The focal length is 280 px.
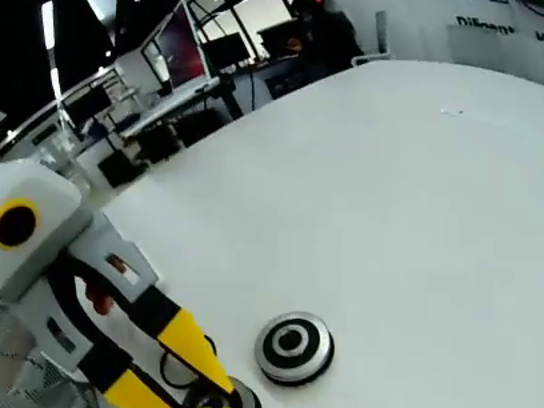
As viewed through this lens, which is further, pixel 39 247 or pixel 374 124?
pixel 374 124

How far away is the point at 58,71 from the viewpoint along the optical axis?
318.3cm

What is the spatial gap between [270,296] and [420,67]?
2.778 ft

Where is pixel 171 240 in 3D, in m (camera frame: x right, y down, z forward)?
(-0.110, 0.039, 0.295)

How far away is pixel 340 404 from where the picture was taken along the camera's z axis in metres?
0.11

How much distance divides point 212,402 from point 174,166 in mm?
476

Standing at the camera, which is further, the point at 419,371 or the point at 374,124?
the point at 374,124

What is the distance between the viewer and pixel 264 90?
1867mm

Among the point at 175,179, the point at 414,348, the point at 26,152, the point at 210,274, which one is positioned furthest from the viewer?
the point at 26,152

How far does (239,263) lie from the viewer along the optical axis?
9.04 inches

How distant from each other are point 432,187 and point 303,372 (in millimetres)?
209

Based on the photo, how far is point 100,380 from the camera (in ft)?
0.32

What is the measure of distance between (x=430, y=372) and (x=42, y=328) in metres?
0.21

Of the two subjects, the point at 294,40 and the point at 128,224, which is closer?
the point at 128,224

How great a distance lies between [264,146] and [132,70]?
496.7 centimetres

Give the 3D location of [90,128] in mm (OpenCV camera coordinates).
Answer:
(-2181, -1081, 2944)

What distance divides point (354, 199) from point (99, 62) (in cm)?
518.9

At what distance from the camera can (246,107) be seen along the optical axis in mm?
1822

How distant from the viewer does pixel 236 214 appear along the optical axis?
297 mm

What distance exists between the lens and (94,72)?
381.0 cm

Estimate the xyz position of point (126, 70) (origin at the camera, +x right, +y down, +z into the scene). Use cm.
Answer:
(-234.5, -251.4, 410.4)

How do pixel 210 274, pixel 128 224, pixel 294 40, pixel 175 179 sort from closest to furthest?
pixel 210 274
pixel 128 224
pixel 175 179
pixel 294 40

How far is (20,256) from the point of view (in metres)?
0.09
